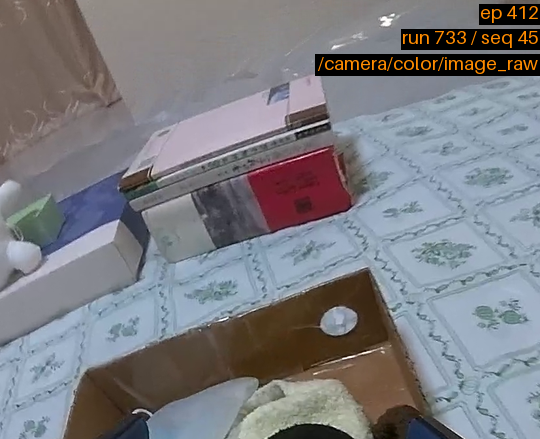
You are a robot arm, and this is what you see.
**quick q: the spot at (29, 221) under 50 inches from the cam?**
Yes

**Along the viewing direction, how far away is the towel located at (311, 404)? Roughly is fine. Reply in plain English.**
Its depth is about 10 inches.

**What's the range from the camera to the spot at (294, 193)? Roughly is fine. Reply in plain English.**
About 20 inches.

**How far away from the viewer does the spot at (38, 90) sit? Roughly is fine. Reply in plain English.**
It's 76 inches away.

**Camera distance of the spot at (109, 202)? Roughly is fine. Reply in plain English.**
Close to 25 inches.

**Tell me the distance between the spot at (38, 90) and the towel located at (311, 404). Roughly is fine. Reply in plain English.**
My estimate is 83 inches.

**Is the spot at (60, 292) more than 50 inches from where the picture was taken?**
No

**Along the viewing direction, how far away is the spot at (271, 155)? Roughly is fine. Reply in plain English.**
Close to 19 inches.

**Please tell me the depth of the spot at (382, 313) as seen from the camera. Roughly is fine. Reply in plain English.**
11 inches from the camera.

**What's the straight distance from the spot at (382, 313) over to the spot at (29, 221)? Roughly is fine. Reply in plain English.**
Estimated: 19 inches.

